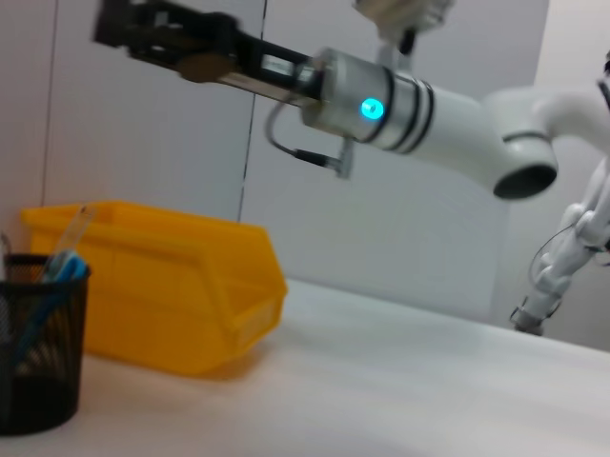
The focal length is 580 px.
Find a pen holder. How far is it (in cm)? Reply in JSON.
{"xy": [41, 313], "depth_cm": 38.1}
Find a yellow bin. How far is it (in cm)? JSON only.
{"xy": [187, 289], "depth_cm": 48.9}
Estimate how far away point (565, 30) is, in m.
2.315
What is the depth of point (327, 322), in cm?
72.5
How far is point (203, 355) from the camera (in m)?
0.497
